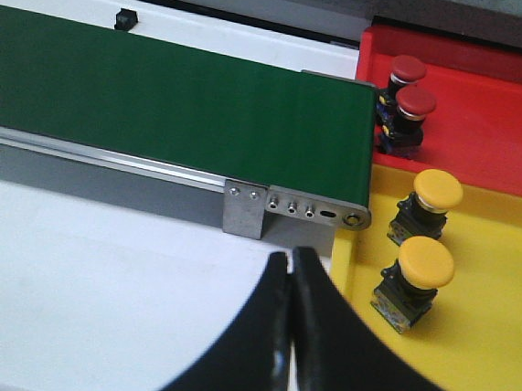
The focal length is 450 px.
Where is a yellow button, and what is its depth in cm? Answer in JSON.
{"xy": [427, 266], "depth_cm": 29.9}
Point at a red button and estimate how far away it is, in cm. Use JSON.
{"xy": [409, 68], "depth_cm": 45.5}
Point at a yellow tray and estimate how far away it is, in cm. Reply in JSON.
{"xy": [503, 328], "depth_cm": 35.8}
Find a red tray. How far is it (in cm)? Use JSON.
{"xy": [505, 129], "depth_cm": 52.7}
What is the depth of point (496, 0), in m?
0.542
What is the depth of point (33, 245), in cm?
35.9
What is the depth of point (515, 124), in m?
0.534
